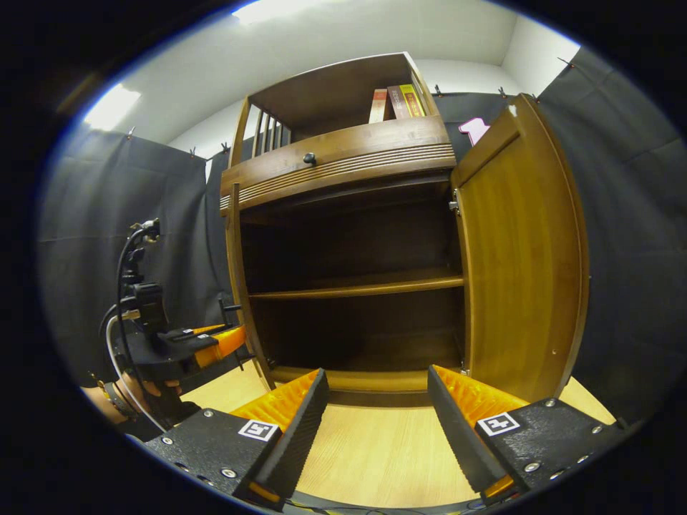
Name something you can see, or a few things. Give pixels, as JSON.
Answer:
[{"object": "pale wooden floor", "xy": [373, 450]}]

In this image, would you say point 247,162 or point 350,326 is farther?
point 350,326

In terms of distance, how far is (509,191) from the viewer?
0.185 metres

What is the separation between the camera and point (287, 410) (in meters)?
0.093

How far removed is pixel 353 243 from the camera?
0.877m

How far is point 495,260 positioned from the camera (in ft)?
0.831

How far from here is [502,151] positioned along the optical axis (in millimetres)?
177

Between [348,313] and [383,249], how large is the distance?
32.4 cm

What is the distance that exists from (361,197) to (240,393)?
84.6 centimetres

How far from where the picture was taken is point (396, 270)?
826 millimetres

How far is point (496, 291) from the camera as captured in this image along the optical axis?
0.843 feet

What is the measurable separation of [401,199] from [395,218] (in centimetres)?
20.7

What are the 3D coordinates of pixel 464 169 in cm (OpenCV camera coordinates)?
(18.9, -16.3, 30.3)

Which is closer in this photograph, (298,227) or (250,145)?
(298,227)

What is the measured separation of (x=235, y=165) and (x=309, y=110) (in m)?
0.539

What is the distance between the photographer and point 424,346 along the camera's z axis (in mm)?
694

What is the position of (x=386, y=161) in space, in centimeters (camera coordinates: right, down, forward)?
(8.3, -22.5, 42.7)

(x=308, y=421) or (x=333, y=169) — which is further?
(x=333, y=169)
